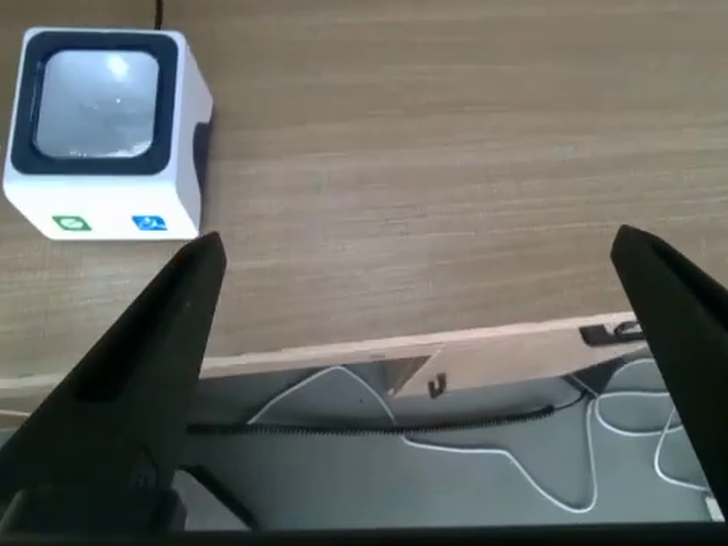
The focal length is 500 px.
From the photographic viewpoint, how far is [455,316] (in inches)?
12.74

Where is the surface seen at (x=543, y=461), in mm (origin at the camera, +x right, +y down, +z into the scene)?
(379, 398, 1031)

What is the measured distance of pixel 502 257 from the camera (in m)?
0.339

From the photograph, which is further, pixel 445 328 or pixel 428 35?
pixel 428 35

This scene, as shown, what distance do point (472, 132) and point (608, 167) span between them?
10.8cm

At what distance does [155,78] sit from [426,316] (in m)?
0.218

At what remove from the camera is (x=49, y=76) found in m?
0.284

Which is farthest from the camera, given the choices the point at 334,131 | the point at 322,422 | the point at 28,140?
the point at 322,422

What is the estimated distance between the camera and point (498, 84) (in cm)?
38.6

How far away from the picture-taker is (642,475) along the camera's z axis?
1.034 meters

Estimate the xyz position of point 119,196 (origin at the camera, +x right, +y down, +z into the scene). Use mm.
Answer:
(-137, -43, 277)

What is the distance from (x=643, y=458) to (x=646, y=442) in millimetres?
36

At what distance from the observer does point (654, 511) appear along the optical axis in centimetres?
101.3

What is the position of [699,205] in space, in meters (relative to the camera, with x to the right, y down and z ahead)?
(0.257, -0.052, 0.368)

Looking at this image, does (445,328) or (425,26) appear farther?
(425,26)

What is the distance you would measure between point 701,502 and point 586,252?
39.98 inches

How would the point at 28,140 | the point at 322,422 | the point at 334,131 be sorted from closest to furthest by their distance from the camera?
the point at 28,140 → the point at 334,131 → the point at 322,422

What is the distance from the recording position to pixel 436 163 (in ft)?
1.176

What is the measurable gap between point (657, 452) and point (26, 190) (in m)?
1.211

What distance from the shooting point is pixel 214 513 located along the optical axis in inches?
34.06

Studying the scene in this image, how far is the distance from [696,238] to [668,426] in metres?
0.904

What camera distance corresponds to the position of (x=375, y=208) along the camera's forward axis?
342 mm

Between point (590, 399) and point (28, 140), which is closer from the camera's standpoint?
point (28, 140)
